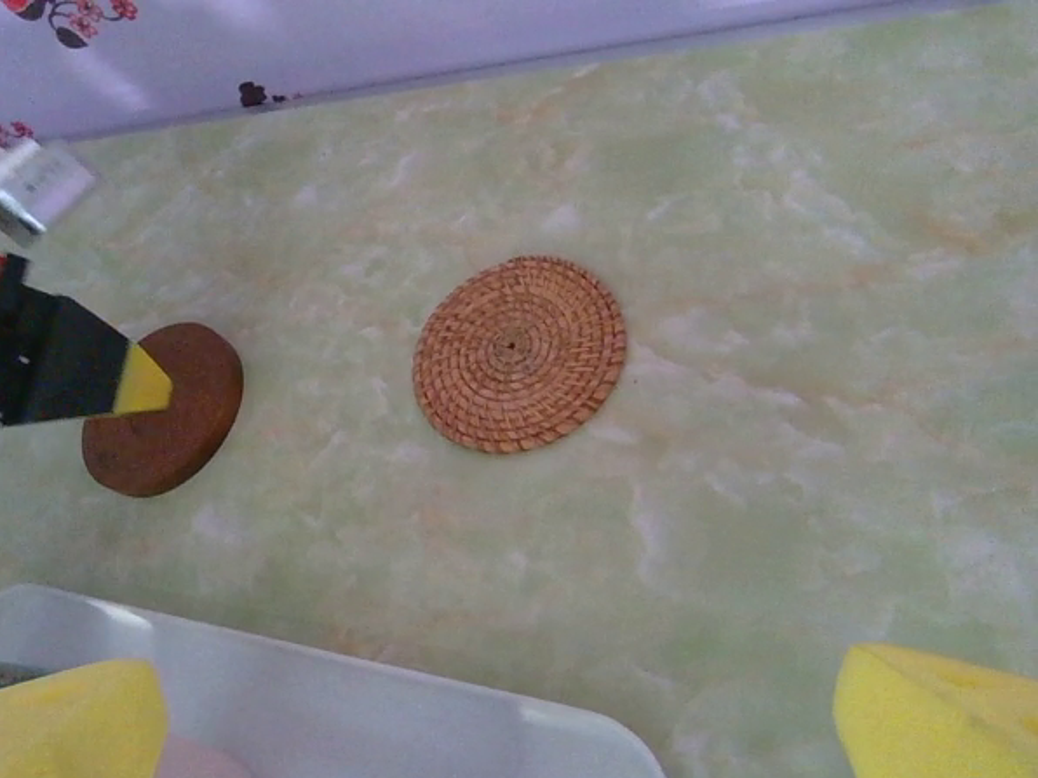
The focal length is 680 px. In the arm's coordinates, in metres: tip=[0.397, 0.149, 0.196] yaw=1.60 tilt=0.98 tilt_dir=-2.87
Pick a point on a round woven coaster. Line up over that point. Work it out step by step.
Round woven coaster: at (519, 354)
Spot straight below the gripper: (674, 745)
Error right in the picture ≈ -0.047 m
Error up in the picture ≈ 0.173 m
Picture right, in the arm's axes = (cos(yaw), sin(yaw)) = (cos(1.60), sin(1.60)) = (-0.029, 1.000)
Picture up, in the arm's axes = (-sin(yaw), cos(yaw)) = (-1.000, -0.029)
Move = error right × picture right + error up × picture up = -0.047 × (-0.029, 1.000) + 0.173 × (-1.000, -0.029) = (-0.172, -0.052) m
Goal = tip + move = (0.397, 0.149) + (-0.172, -0.052) = (0.225, 0.097) m
Length of the move = √((-0.172)² + (-0.052)²) = 0.180 m
Lined up before moving (within 0.02 m)? 0.180 ≥ 0.02, so no
